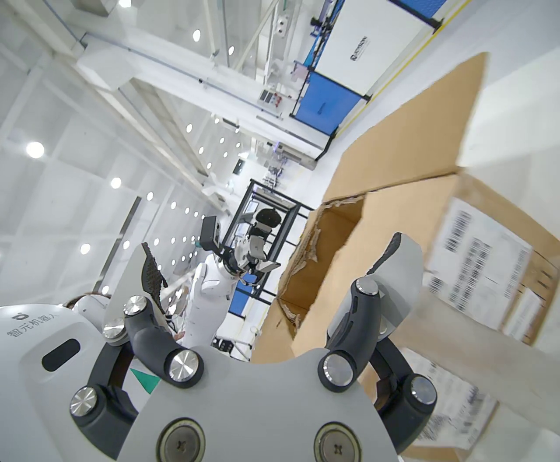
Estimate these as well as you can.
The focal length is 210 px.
Depth estimate for the surface at x=375, y=122, please. Answer in feet.
Answer:
9 ft
Let me know the depth of the surface at x=461, y=41. Answer in feet.
Answer:
5 ft
Find the depth of the surface at x=213, y=313. Answer in feet.
Answer:
2 ft
Work out which of the surface at x=458, y=54 and the surface at x=340, y=173 is closer to the camera.
Answer:
the surface at x=340, y=173
Work out how far the surface at x=318, y=124 is from the camera's viewpoint. Answer in feet.
Answer:
15 ft
The surface at x=236, y=268 is less than 2.6 ft from camera, true? (yes/no)
Answer:
yes
